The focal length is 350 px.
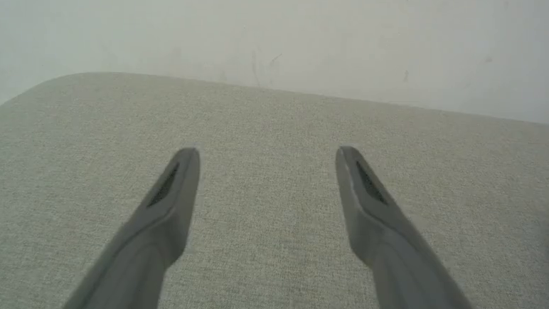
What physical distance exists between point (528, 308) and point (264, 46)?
0.50m

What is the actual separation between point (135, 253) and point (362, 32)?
1.845 feet

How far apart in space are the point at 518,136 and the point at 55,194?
47.0 centimetres

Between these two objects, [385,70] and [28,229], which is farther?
[385,70]

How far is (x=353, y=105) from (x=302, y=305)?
287 millimetres

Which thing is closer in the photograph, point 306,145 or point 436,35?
point 306,145

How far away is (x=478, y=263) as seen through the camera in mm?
244

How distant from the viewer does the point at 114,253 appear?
0.234 feet

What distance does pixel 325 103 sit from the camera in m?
0.44

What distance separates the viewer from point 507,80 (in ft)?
1.89

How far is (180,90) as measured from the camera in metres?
0.45

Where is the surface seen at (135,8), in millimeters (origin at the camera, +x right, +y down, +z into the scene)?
(-244, -252, 585)

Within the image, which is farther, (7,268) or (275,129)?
(275,129)

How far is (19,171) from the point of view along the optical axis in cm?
29.5

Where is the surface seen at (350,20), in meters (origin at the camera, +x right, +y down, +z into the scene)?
(0.123, -0.218, 0.550)

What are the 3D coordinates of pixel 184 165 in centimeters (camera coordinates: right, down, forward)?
(-2.4, 0.3, 9.4)

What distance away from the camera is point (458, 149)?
0.36 meters

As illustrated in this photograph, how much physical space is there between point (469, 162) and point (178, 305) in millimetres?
286

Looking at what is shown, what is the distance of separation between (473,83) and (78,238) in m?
0.61

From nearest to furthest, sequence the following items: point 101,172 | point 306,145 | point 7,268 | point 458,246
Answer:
1. point 7,268
2. point 458,246
3. point 101,172
4. point 306,145

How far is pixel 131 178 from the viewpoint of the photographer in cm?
29.3

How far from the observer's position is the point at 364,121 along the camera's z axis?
0.40m

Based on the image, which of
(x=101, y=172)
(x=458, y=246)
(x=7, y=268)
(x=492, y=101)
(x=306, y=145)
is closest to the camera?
(x=7, y=268)
